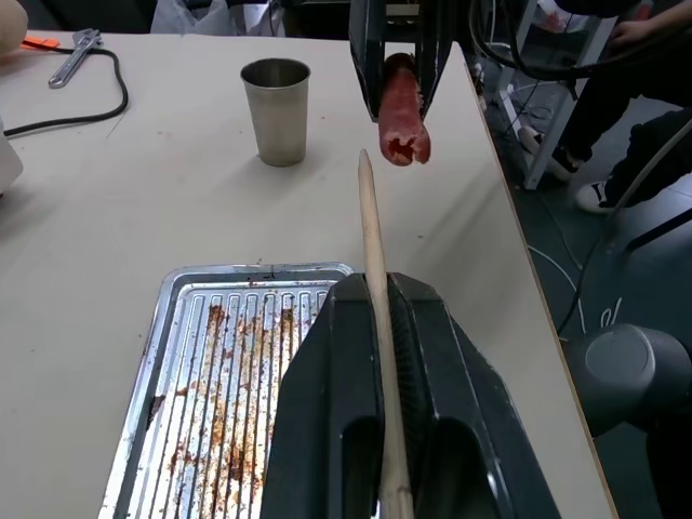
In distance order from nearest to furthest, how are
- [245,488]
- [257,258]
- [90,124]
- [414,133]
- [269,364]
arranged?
[414,133] → [245,488] → [269,364] → [257,258] → [90,124]

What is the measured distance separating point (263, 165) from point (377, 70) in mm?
257

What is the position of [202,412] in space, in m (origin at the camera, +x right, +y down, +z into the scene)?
(-0.080, 0.087, 0.243)

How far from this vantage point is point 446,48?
0.582 ft

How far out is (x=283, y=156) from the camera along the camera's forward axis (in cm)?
40.1

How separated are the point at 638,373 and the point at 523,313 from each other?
0.160 m

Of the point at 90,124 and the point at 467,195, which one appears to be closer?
the point at 467,195

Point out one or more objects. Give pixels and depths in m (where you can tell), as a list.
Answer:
- pale skewer [373, 254]
- cup [277, 109]: 0.363 m

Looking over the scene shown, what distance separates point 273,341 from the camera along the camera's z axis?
27.7cm

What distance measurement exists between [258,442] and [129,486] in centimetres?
6.7

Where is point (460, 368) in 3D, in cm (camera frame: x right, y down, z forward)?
(1.8, 1.6, 6.4)

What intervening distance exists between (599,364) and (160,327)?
38.0 centimetres

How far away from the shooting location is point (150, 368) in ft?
0.843

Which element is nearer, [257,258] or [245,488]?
[245,488]

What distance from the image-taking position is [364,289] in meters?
0.083

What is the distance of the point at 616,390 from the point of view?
37.2 centimetres

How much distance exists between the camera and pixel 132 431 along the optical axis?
231 mm

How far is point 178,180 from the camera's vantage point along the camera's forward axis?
0.398 metres
